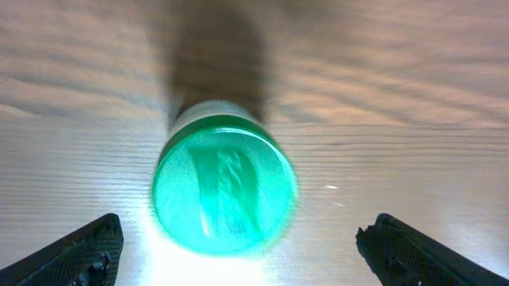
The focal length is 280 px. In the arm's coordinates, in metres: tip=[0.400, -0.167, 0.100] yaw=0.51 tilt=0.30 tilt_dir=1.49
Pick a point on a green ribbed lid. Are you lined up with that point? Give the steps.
Green ribbed lid: pixel (225, 187)
Going straight down, the gripper lands at: (230, 193)
Gap right in the picture ≈ -0.002 m
Gap up in the picture ≈ 0.002 m
Picture right, in the arm's axes = (cos(yaw), sin(yaw)) = (cos(0.51), sin(0.51)) = (0.873, 0.488)
Picture up, in the arm's axes = (-sin(yaw), cos(yaw)) = (-0.488, 0.873)
Move = gap right × picture right + gap up × picture up = -0.002 × (0.873, 0.488) + 0.002 × (-0.488, 0.873) = (-0.003, 0.001) m
Goal = tip + move = (0.400, -0.167) + (-0.003, 0.001) = (0.397, -0.166) m
Length of the move = √((-0.003)² + 0.001²) = 0.003 m
Lined up (within 0.02 m)? 0.003 < 0.02, so yes
